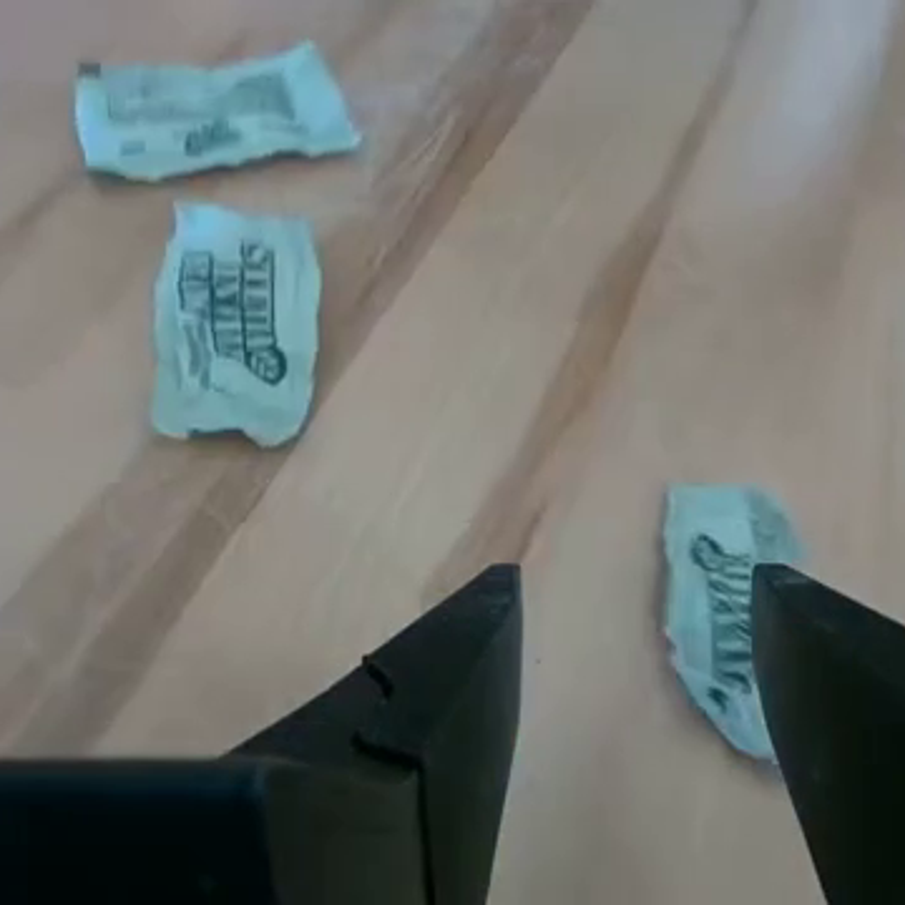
Do I correct left or right to get aligned with the pale green Stevia packet at pixel column 240, row 275?
Going by the photo, left.
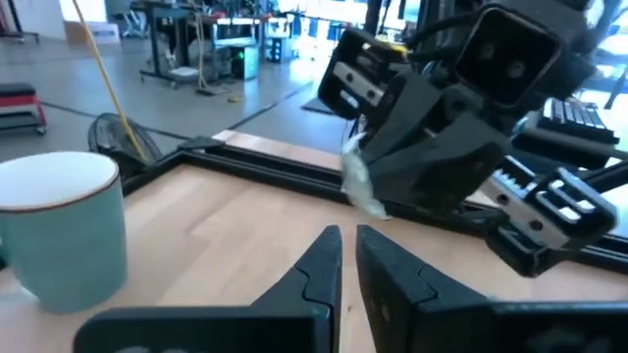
Do I correct left or right to get aligned with the mug at pixel column 62, row 206?
Going by the photo, left.
